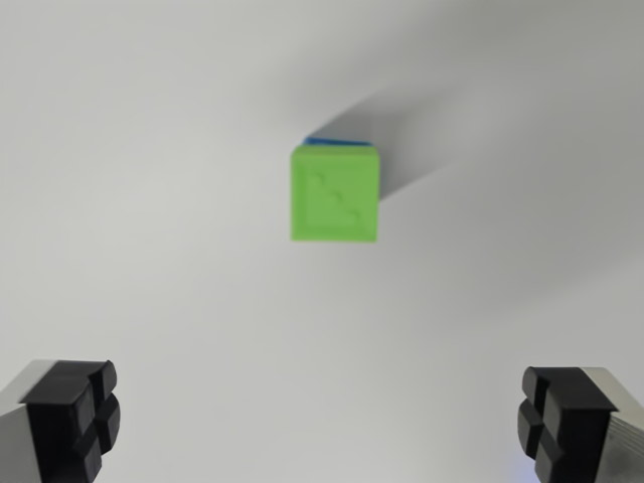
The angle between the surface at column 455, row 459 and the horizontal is 0°.
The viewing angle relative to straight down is 17°.
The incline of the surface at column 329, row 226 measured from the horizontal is 1°.
